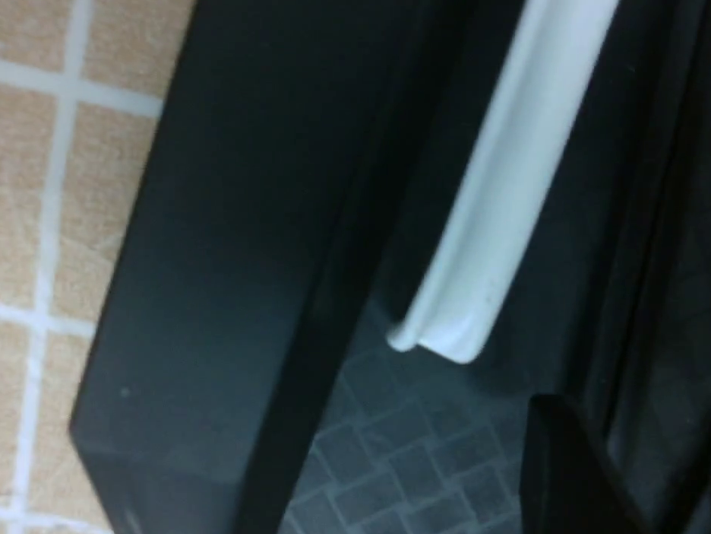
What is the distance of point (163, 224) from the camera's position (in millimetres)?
88

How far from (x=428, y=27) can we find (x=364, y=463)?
3.12 inches

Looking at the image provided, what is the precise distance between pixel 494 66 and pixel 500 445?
70 mm

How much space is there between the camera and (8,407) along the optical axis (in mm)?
123

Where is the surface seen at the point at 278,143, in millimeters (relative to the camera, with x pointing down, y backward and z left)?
(-16, -87, 10)

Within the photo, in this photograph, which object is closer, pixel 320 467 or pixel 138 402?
pixel 138 402

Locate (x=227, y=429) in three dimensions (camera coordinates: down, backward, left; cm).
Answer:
(2.3, -9.6, 1.8)

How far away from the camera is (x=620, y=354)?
132 mm

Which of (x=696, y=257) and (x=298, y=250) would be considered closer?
(x=298, y=250)

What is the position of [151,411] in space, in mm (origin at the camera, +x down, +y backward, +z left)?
(20, -94, 28)

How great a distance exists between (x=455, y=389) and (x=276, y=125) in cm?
6.4

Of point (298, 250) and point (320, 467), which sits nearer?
point (298, 250)

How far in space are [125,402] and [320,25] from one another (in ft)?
0.181

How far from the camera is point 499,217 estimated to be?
10.5 centimetres

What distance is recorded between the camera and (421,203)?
0.380ft

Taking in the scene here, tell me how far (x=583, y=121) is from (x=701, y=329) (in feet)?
0.162

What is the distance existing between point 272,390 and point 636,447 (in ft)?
0.271

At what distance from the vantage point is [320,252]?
9.2 centimetres

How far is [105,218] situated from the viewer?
116mm

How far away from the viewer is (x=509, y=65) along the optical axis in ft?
0.332

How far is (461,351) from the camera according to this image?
0.111 m
